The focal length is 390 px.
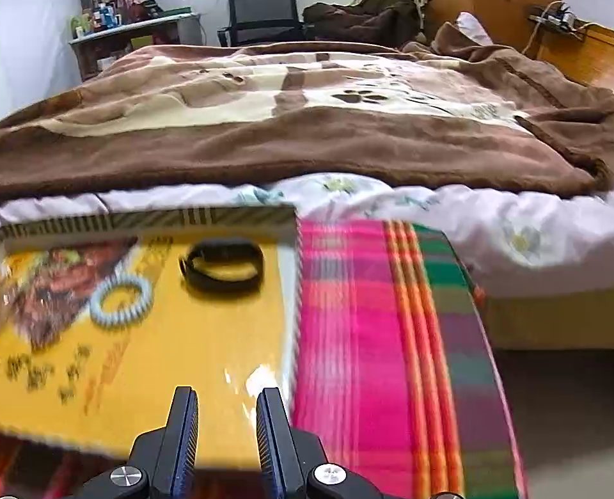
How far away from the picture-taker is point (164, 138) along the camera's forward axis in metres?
0.699

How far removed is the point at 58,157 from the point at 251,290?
23.29 inches

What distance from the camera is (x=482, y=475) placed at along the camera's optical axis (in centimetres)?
18.2

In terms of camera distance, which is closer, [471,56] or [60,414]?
[60,414]

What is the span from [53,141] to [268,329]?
2.302 ft

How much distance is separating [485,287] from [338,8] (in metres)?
2.109

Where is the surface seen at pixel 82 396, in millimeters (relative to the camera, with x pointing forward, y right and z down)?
(211, -143, 94)

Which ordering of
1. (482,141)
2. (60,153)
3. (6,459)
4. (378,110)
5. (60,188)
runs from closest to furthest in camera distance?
(6,459), (60,188), (60,153), (482,141), (378,110)

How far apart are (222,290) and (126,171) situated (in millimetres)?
386

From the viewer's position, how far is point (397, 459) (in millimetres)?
193

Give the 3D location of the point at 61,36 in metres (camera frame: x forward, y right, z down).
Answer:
(1.791, -1.372, -1.366)

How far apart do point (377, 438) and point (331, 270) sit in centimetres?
15.0

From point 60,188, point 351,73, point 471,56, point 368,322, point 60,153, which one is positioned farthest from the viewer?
point 471,56

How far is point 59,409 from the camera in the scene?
20.1 centimetres

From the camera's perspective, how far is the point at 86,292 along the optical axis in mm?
291

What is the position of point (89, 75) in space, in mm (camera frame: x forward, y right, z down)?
(2080, -1315, -1178)

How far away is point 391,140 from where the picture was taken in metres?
0.712

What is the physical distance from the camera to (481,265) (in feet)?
1.636

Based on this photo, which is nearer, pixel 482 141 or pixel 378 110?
pixel 482 141

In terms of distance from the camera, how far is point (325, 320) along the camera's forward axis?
27.8 cm

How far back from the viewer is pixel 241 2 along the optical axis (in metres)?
2.149

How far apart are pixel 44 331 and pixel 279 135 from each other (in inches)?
21.51

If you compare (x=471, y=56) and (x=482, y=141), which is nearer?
(x=482, y=141)
